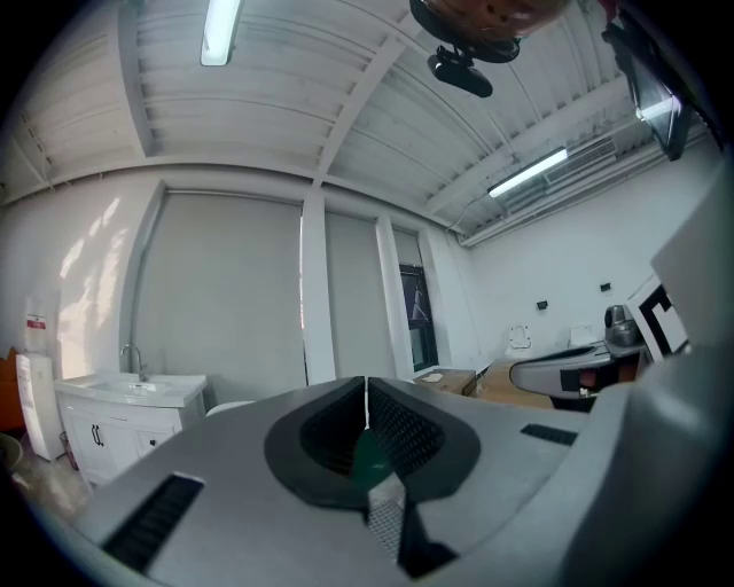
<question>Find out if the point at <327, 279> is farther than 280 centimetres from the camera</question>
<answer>no</answer>
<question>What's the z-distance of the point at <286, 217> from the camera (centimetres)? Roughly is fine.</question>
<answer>Its depth is about 170 centimetres.</answer>
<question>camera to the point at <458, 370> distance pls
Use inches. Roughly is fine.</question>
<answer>Depth: 62 inches.</answer>
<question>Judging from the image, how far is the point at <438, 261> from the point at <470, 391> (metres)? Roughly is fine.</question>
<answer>~1.96 metres</answer>
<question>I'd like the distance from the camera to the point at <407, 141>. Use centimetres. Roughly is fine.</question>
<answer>153 centimetres from the camera.</answer>
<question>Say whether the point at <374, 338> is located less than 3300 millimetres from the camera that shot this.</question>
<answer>yes</answer>
